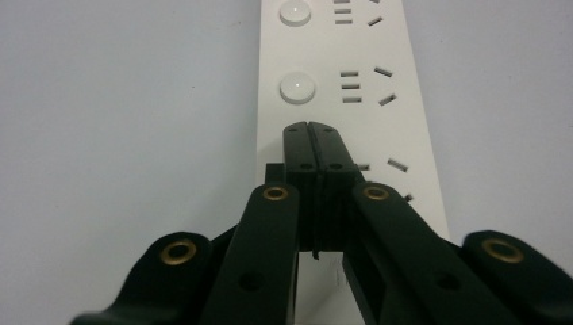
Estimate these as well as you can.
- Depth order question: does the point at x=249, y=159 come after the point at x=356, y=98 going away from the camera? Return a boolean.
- True
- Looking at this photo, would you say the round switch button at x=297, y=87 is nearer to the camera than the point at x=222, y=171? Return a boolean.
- True
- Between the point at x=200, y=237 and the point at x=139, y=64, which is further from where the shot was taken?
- The point at x=139, y=64
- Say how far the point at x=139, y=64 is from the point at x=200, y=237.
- 15.7 cm
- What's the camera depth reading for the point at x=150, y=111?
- 16.7 cm
